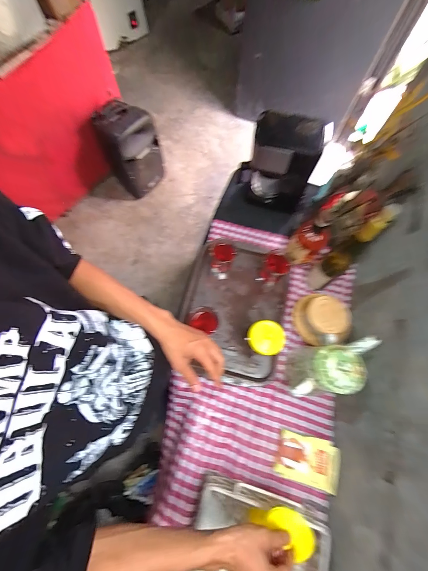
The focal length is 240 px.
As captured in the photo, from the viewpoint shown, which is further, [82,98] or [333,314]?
[82,98]

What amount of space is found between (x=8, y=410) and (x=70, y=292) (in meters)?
0.158

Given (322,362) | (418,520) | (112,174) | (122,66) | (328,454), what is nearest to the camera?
(418,520)

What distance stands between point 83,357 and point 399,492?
520 millimetres

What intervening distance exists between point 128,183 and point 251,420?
1.399 metres

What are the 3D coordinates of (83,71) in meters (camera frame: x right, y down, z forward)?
(-0.561, -0.916, 1.017)

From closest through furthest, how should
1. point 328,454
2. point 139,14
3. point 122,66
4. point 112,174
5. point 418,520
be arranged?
point 418,520
point 328,454
point 112,174
point 139,14
point 122,66

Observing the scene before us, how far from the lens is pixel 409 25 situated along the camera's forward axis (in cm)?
122.2

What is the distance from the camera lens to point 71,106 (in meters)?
1.109

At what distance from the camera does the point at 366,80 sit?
1.398 meters

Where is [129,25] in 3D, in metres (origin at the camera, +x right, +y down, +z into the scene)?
(-0.582, -1.793, 1.636)

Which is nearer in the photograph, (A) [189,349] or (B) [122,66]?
(A) [189,349]

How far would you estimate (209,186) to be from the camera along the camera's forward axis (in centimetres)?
161.9

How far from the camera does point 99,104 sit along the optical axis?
116.7cm

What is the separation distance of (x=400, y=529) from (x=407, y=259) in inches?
18.84

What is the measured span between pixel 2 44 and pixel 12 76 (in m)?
0.120

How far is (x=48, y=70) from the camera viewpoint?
3.204 feet

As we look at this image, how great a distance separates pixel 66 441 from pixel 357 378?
500 mm

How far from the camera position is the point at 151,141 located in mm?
1330

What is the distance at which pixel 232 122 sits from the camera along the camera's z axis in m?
1.766

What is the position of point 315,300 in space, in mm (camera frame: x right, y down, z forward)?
(272, 39, 635)

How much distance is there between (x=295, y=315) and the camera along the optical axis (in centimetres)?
69.1

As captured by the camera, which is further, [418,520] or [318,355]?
[318,355]
